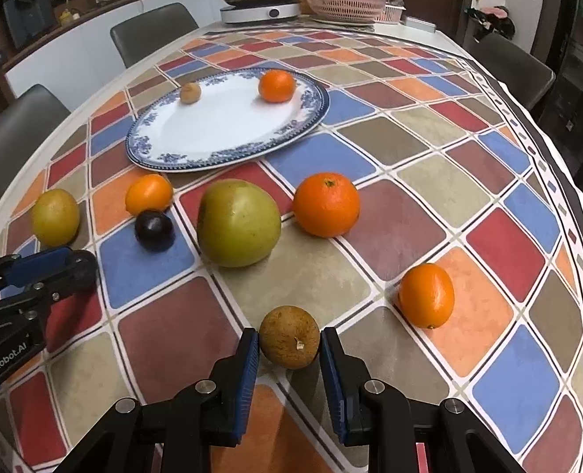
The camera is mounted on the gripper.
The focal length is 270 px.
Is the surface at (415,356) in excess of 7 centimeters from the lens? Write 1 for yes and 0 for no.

1

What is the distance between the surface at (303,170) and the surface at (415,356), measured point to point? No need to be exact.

15 centimeters

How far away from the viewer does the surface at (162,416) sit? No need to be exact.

6 centimeters

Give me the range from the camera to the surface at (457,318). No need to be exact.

14 centimeters

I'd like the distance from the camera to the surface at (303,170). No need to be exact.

21 centimeters

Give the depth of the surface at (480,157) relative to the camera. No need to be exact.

23 centimeters

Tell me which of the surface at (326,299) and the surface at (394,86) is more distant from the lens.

The surface at (394,86)

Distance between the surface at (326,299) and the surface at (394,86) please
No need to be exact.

32 centimeters

